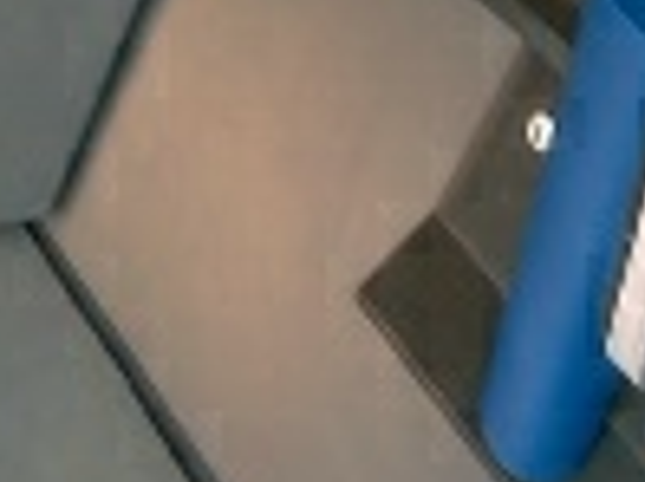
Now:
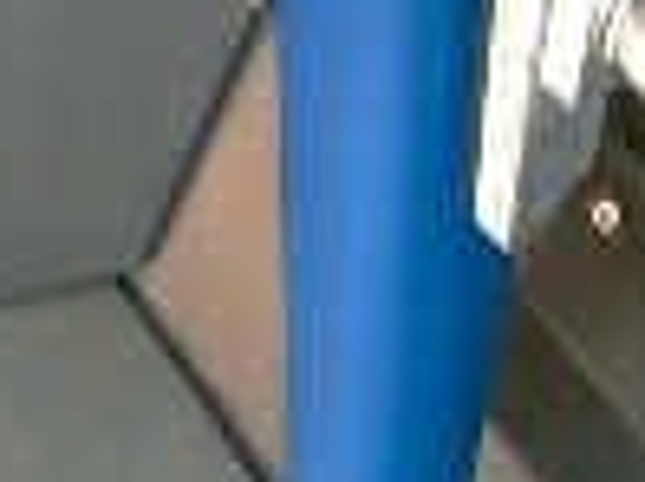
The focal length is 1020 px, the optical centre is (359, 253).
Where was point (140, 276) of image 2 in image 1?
[50, 223]
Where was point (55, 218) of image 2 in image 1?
out of view
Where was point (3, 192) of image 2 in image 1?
out of view
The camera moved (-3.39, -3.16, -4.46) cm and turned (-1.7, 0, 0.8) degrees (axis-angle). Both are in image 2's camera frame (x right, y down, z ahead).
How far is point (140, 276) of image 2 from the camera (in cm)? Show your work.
Match in image 1: (50, 223)
Lens distortion: small
With the camera's turn undone = (50, 223) rotated by (1.7, 0, -0.8) degrees = (49, 197)
Disparity in x = 49 − 140 = -91 px
Pixels from centre = 49 − 359 = -310 px
Depth = (focal length × move right − pixels from centre × move ahead) ÷ disparity = (1020 × (-3.39) − (-310) × (-4.46)) ÷ (-91) = (-3457.8 − 1382.6) ÷ (-91) = -4840.4 ÷ (-91) = 53.2 cm
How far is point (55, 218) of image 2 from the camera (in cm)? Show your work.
Match in image 1: out of view, so can't triangulate
Depth by eye ≈ 51.8 cm
